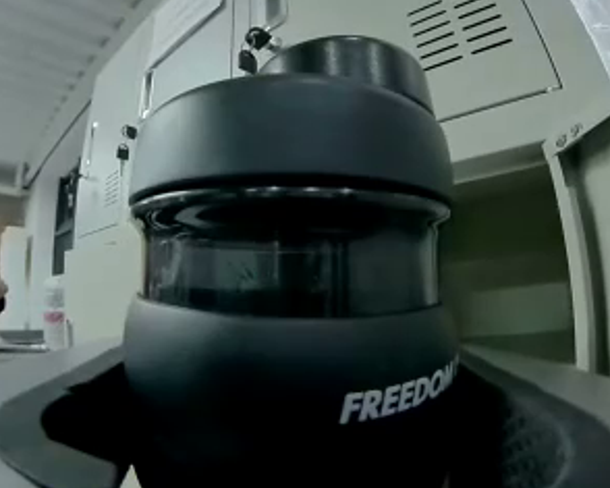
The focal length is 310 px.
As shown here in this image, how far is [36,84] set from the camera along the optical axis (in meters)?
1.974

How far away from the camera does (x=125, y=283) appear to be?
466mm

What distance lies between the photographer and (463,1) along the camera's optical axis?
0.183 metres

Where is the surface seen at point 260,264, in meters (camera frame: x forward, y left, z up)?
(0.073, 0.010, -0.005)

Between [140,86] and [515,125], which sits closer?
[515,125]

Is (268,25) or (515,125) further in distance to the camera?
(268,25)

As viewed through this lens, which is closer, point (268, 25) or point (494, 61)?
point (494, 61)

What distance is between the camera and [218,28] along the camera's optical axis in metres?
0.366

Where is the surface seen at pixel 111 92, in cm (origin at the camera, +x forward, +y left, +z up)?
(61.9, 47.0, 35.1)

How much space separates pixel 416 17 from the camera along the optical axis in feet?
0.679

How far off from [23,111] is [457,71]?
377.1 centimetres

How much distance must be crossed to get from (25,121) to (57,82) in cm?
93.5

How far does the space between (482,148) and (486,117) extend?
22mm

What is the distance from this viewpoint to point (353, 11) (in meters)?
0.240

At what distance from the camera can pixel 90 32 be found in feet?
5.262

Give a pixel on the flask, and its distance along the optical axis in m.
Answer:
[287,277], 0.073 m

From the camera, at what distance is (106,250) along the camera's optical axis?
0.523 meters

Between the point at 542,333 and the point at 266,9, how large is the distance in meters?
0.656
